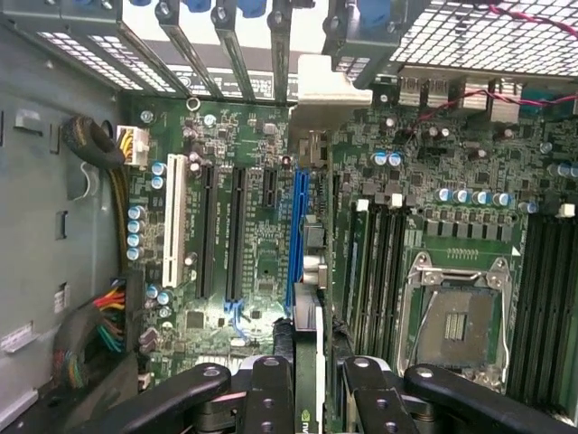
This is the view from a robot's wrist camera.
the slot covers at (x=226, y=53) distance from lens:
0.153 metres
Distance (point (x=120, y=276), point (x=495, y=223)):
0.252 metres
estimated depth of the gpu:
0.132 metres
motherboard (x, y):
(x=256, y=253)
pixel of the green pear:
not in frame
